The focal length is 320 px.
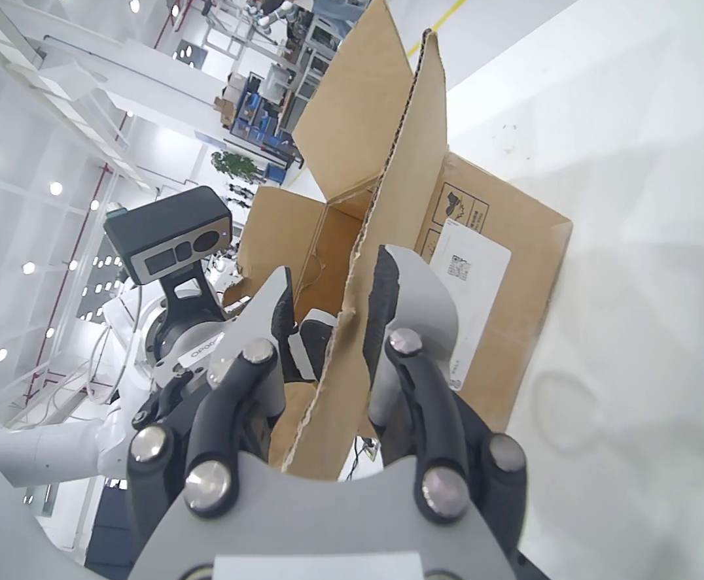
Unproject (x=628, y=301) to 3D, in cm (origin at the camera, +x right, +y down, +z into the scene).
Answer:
(20.9, 0.9, 23.8)

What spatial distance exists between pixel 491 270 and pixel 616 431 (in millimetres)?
144

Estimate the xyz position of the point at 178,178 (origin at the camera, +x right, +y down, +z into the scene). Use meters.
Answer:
(-4.147, -2.637, 7.014)

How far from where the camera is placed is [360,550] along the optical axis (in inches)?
2.01

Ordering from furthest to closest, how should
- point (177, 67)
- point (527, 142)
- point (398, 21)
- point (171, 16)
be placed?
point (171, 16) > point (177, 67) > point (398, 21) > point (527, 142)

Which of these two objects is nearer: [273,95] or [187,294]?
[187,294]

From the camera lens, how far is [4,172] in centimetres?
466.4

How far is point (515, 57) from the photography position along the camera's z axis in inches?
16.38

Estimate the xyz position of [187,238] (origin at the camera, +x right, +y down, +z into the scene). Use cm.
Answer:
(-9.4, -2.9, 17.1)

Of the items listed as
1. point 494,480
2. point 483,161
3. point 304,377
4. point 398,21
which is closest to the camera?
point 494,480

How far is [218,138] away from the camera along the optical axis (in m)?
5.681

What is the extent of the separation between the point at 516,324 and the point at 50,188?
878.3 cm

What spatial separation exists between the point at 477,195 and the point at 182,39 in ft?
28.902

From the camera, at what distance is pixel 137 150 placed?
6.804 meters

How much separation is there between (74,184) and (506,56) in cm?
924.7

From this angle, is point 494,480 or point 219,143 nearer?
point 494,480

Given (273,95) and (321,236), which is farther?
(273,95)

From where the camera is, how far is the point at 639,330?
227 millimetres

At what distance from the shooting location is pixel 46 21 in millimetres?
3903

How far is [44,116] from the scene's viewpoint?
5.127 m

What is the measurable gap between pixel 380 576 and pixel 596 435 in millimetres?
262

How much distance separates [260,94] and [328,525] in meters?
6.655

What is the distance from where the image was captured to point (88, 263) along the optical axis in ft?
23.207
